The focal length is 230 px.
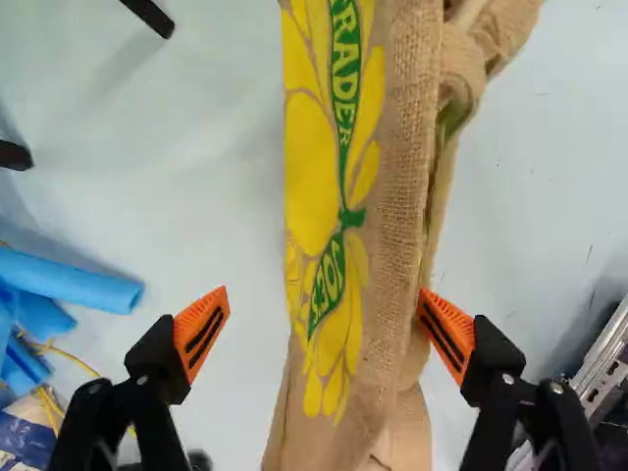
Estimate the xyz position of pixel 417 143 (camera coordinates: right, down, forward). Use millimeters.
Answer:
(36, -39, 90)

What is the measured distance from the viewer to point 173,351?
0.378 ft

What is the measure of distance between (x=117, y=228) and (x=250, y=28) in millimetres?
401

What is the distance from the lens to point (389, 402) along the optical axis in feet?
0.37

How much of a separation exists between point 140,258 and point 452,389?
61.7 centimetres

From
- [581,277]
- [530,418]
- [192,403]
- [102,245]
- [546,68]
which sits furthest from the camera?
[192,403]

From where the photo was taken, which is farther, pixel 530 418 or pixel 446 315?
pixel 446 315

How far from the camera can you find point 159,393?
0.10 m

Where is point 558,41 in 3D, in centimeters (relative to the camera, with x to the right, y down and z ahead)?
(35.0, -30.1, 32.6)

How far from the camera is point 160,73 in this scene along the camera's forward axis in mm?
370

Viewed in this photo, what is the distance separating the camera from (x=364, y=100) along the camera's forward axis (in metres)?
0.13

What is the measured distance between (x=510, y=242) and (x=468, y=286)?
0.10 m

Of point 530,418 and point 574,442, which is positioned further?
point 530,418

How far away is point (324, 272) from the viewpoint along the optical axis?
0.23 metres

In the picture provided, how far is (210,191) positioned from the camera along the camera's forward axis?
396 millimetres

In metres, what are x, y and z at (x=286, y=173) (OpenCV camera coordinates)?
(-0.050, -0.098, 0.323)

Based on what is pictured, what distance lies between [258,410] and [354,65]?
55.9 cm

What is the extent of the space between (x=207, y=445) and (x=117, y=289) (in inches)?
14.67

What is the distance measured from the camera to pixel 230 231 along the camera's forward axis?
0.41 meters

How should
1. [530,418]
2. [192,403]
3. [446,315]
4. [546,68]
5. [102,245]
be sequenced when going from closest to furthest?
[530,418] < [446,315] < [546,68] < [102,245] < [192,403]

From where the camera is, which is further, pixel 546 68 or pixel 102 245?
pixel 102 245

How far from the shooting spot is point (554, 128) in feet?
1.14

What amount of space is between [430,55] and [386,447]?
21.1cm
